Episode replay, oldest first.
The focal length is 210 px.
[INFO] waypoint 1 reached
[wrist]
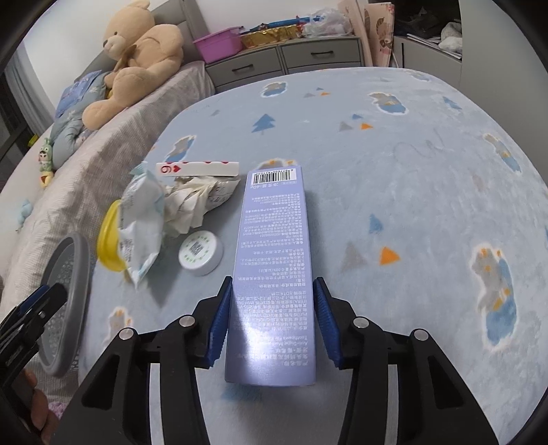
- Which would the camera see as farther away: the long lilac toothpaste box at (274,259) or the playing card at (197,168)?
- The playing card.
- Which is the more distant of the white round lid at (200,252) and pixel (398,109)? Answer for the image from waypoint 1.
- It's pixel (398,109).
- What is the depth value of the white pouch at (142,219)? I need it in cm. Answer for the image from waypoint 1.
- Maybe 14.6 centimetres.
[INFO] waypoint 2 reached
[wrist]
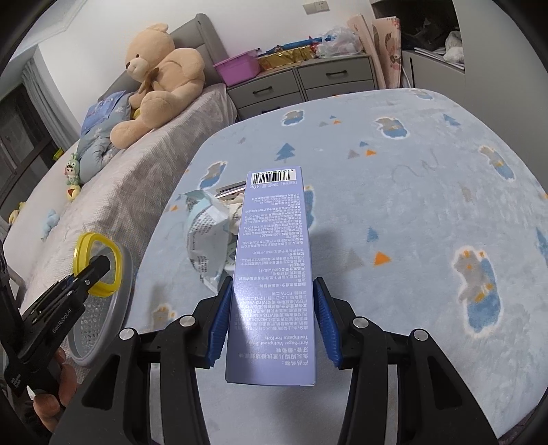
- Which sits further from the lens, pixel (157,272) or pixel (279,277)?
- Pixel (157,272) lies farther out.
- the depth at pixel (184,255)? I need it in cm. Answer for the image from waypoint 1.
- It's 16.9 centimetres away.
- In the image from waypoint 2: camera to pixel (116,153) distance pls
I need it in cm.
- Somewhere near 113.7 centimetres.
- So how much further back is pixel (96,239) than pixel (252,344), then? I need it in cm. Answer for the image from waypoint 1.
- The gap is 33.7 centimetres.
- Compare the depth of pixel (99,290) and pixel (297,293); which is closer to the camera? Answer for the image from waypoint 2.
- That's pixel (297,293).
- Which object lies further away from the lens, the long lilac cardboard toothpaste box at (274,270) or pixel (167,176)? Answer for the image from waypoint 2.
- That would be pixel (167,176).
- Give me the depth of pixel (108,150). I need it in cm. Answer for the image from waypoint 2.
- I'd say 109.6 centimetres.
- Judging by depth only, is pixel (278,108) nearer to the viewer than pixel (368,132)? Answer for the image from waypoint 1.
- No
